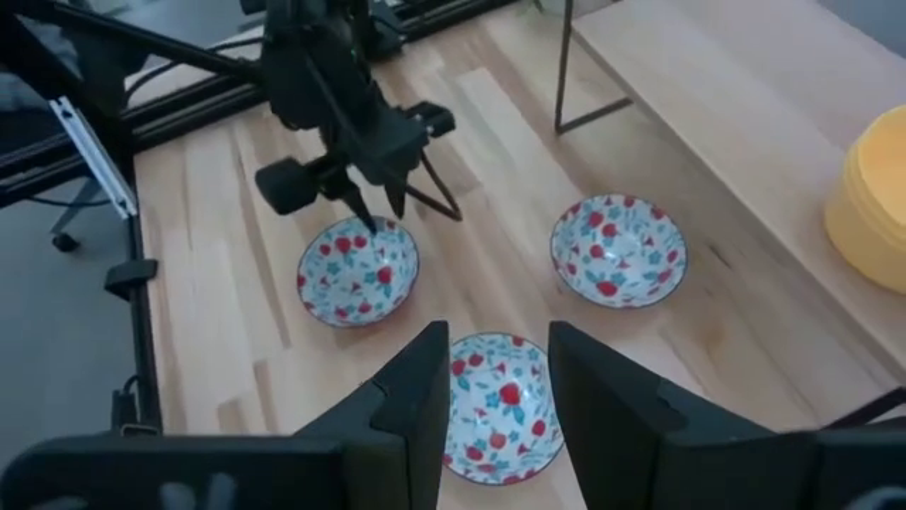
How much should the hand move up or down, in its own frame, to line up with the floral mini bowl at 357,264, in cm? Down: 12.4 cm
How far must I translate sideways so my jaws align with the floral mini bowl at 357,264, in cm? Left: 11.6 cm
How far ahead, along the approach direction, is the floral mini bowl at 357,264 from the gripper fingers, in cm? 36.2 cm
